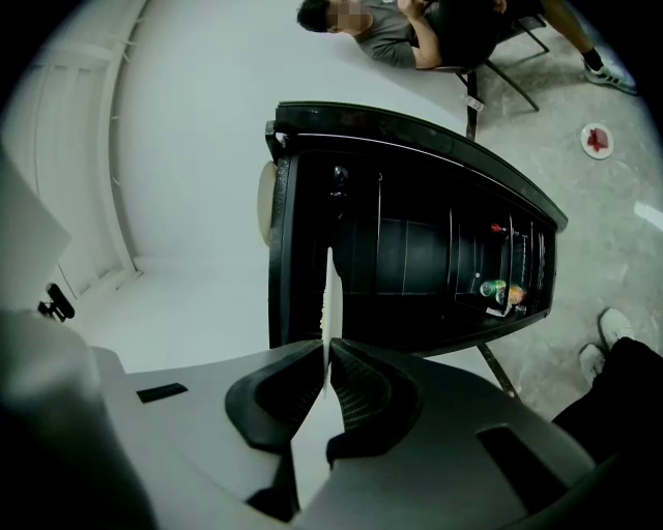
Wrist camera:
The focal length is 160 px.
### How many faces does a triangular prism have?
Five

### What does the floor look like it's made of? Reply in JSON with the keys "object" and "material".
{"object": "floor", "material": "polished concrete or stone"}

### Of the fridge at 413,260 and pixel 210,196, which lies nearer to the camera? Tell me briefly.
The fridge at 413,260 is closest.

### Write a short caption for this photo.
Gripper view of a black cabinet with shelves

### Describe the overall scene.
A wide-angle view, turned on its side, shows a gripper holding a flat white piece with a jagged edge in front of a black cabinet with shelves and a few colourful items inside. A person in a grey T-shirt sits on a chair nearby, and someone else's legs and white shoes can be seen on the other side. The walls are white, and a white plate with something red on it is on the grey floor.

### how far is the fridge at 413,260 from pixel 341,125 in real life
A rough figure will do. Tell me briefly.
About 50 cm.

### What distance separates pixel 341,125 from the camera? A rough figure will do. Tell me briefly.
Approximately 18 cm.

